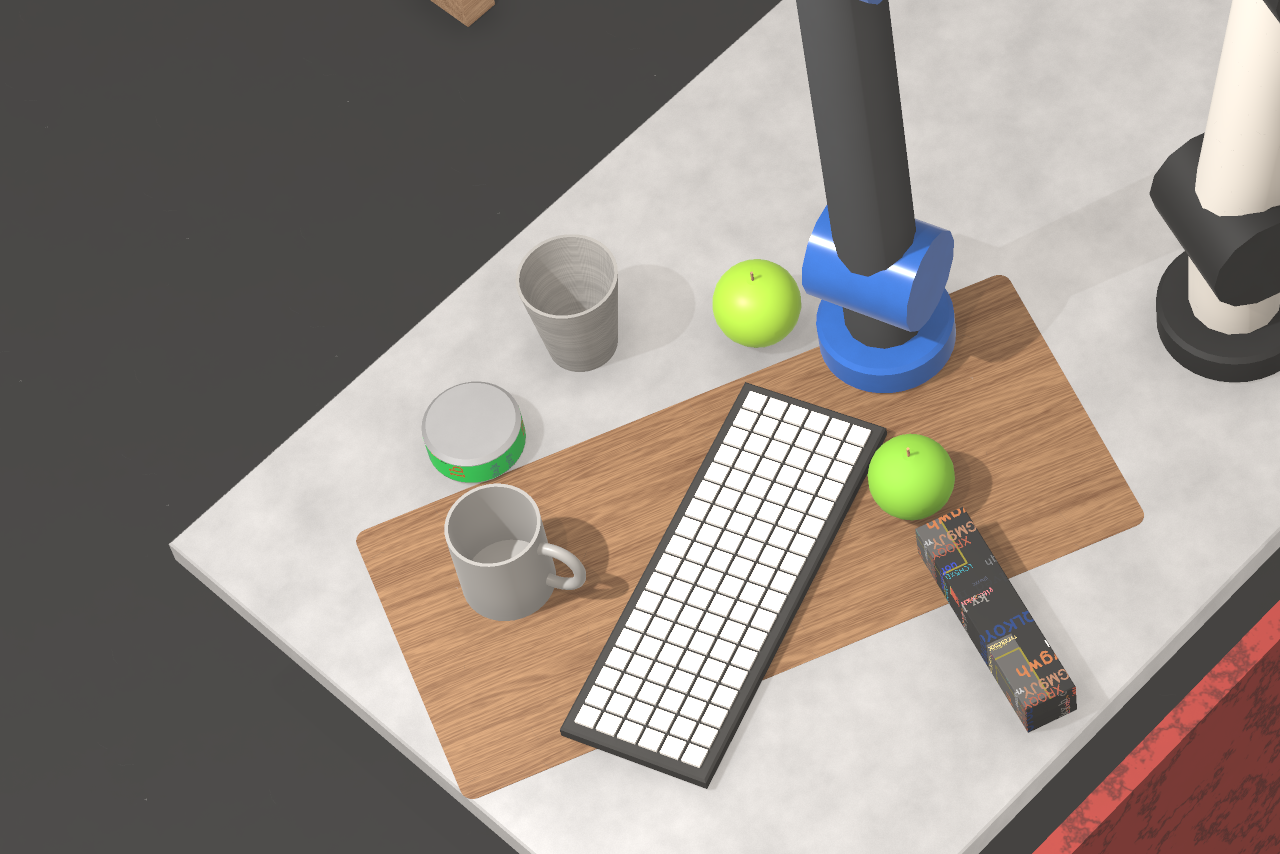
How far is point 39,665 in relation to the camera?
3988mm

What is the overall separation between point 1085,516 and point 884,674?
0.713 feet

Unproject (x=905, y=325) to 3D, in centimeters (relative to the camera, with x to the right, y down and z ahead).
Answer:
(21.7, -8.3, 303.0)

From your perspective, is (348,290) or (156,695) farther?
(348,290)

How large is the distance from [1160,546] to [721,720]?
0.387m

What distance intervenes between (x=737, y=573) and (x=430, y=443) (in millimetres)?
290

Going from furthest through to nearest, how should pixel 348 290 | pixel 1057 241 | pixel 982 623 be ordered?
pixel 348 290 → pixel 1057 241 → pixel 982 623

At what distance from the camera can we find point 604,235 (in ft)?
10.657

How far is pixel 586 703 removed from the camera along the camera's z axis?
2.976 m

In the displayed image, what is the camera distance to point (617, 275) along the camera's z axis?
10.169 feet

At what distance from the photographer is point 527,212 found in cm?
423.9

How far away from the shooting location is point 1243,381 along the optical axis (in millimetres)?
3076

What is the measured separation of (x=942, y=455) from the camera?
9.889 ft

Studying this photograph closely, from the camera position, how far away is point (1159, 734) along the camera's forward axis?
2537 millimetres

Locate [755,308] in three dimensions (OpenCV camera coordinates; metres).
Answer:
(0.097, -0.099, 3.108)

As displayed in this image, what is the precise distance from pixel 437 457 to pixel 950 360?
44.0 centimetres

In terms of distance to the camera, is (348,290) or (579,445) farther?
(348,290)
